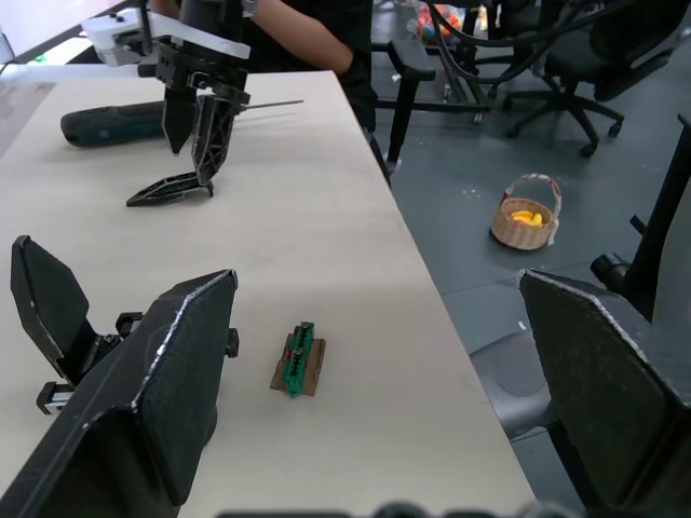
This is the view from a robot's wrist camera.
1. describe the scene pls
A pale tabletop runs through the view with a small green part on a brown piece near the middle, and dark gripper jaws frame the lower edges. Another black robot gripper hangs over the far end of the table near a long dark object, with a person in dark clothes behind it. To the right is a grey floor with office chairs and a small basket holding something yellow.
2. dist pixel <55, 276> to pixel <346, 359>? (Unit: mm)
170
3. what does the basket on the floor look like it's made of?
woven wicker or similar
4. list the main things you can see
table, robot grippers, small green part, basket, office chairs, person, cables
